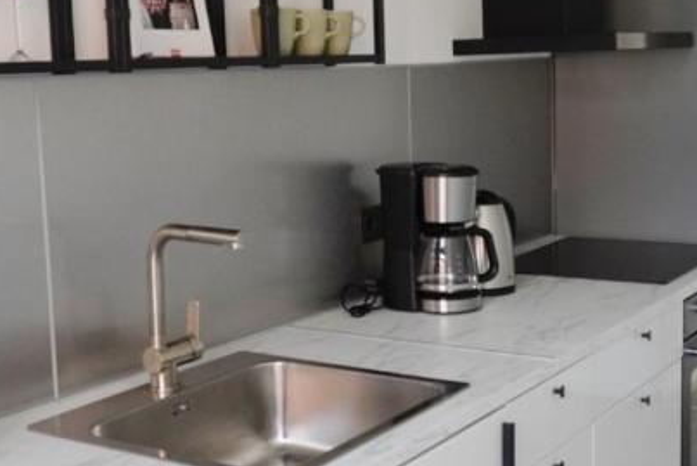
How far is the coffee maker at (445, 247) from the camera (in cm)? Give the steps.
Opposite edges: (438, 163), (438, 314)
Real span ≈ 34.5 cm
Span in pixels = 314 - 163 = 151 px
Focal length ≈ 1160 px
Distance from the camera = focal length × real span / span in pixels = 1160 × 34.5 / 151 = 265.0 cm
